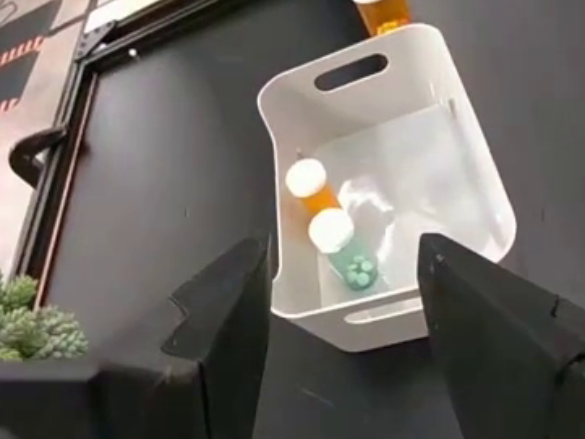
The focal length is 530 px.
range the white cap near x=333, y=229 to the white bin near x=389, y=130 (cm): 14
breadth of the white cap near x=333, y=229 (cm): 3
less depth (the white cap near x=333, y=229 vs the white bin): white cap
